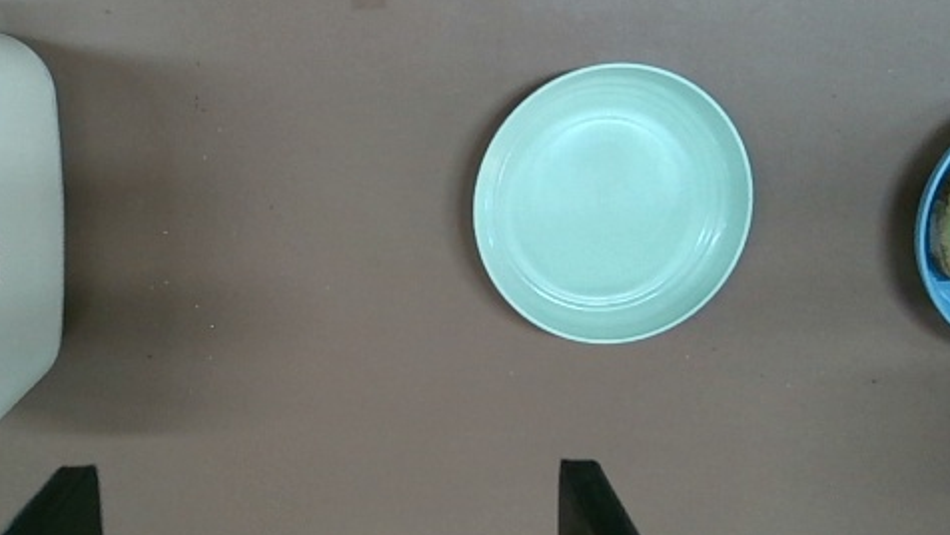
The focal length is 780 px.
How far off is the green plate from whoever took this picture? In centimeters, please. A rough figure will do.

55 cm

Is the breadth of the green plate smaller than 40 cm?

Yes

